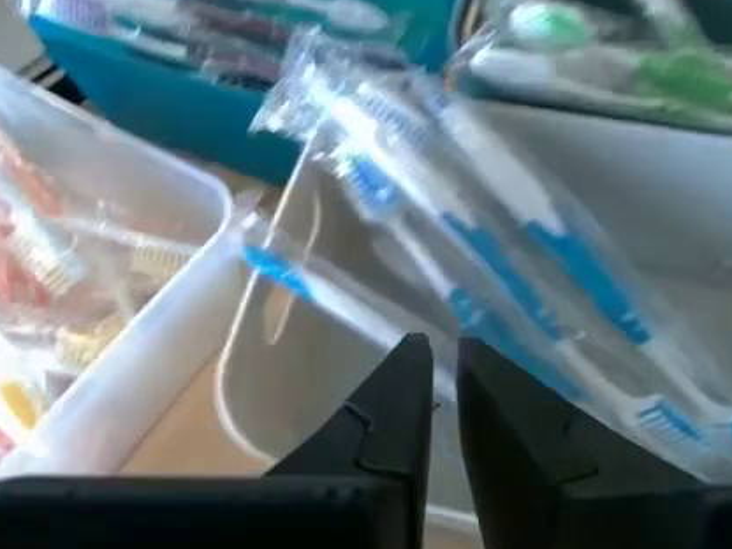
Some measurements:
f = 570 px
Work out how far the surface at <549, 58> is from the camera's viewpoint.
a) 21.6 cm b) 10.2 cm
a

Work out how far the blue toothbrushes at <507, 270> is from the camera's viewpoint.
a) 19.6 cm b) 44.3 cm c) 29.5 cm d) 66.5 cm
a

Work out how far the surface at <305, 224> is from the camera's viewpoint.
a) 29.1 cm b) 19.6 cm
b

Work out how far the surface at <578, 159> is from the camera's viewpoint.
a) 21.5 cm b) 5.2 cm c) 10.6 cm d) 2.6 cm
a

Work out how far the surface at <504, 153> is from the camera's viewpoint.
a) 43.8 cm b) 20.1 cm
b

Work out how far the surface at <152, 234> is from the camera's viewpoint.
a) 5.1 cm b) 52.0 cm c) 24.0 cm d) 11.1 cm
c

